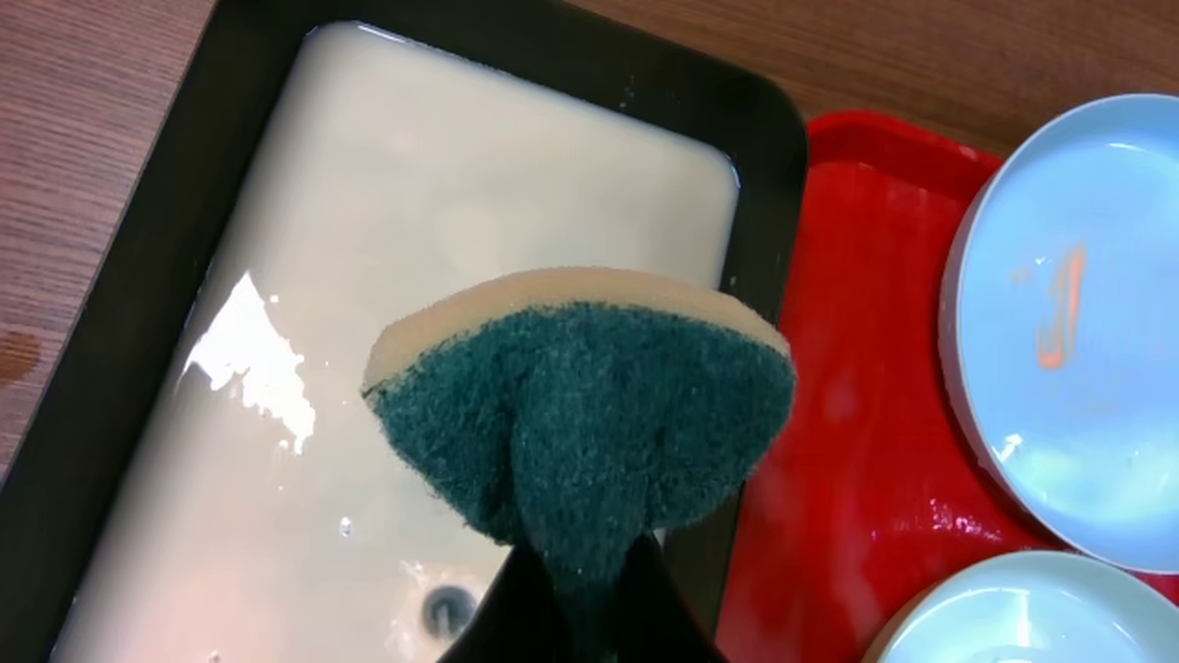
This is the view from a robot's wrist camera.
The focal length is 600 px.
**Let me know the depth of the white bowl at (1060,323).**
About 25 centimeters

